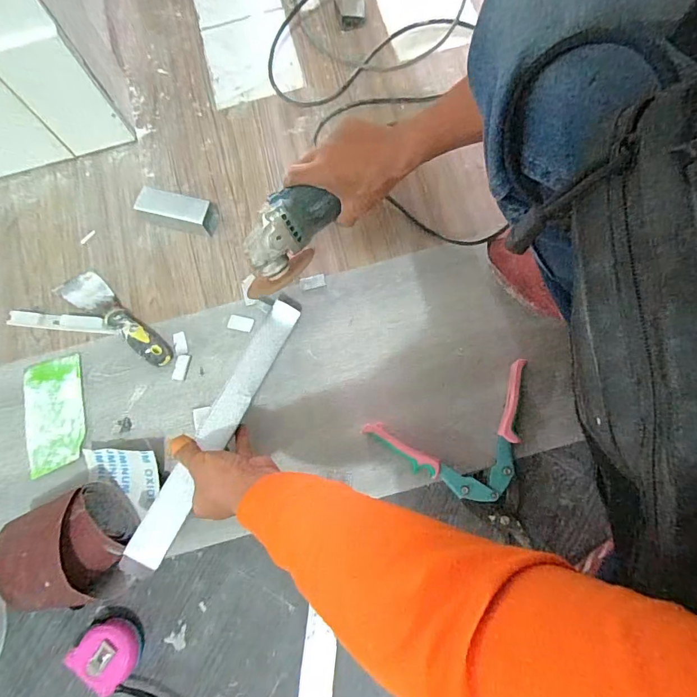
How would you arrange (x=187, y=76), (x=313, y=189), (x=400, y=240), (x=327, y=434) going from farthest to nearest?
(x=187, y=76) → (x=400, y=240) → (x=327, y=434) → (x=313, y=189)

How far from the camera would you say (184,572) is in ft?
1.716

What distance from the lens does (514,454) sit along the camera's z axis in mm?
542

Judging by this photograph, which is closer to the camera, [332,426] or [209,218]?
[332,426]

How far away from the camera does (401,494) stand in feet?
1.768

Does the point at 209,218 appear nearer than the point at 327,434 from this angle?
No

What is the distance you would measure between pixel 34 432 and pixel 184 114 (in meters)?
0.514

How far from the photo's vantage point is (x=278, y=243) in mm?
518

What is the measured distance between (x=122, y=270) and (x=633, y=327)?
640 mm

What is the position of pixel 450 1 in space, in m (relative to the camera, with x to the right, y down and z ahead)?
(0.179, -0.608, 0.768)

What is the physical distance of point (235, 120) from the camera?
68.7 centimetres

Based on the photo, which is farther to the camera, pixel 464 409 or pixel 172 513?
pixel 464 409

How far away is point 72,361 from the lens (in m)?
0.593

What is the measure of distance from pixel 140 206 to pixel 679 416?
65.0cm

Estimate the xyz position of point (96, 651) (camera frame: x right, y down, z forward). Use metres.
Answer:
(-0.274, 0.329, 0.475)

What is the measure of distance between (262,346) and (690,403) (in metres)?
0.450

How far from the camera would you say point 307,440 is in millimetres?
558

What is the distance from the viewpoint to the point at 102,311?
23.62 inches

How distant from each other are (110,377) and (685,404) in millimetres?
616

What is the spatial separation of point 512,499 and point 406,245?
0.361 metres

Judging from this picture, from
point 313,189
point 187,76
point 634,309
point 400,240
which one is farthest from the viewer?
point 187,76

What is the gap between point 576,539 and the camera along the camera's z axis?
513 mm

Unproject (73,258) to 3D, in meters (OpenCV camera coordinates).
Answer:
(-0.396, -0.129, 0.632)
